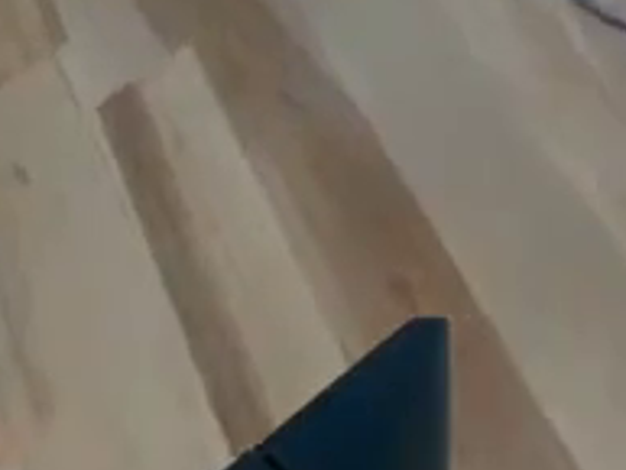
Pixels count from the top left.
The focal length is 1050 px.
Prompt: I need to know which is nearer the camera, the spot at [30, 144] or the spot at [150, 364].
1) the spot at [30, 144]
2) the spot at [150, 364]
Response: 2) the spot at [150, 364]

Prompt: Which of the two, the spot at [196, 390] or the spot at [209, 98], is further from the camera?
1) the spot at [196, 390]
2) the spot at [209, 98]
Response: 2) the spot at [209, 98]

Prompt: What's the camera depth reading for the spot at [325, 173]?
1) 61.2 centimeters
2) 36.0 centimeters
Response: 2) 36.0 centimeters

